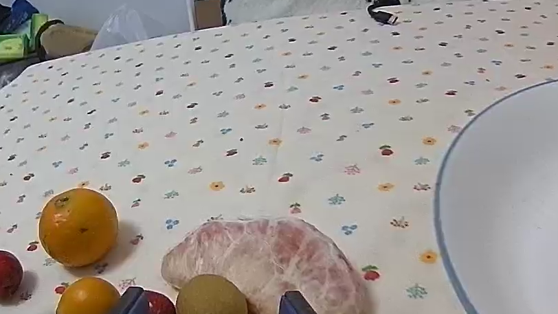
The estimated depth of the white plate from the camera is 19 cm.
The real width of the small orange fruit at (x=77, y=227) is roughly 4 cm.
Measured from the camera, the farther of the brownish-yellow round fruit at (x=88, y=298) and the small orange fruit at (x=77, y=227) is the small orange fruit.
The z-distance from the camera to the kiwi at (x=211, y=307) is 18 cm.
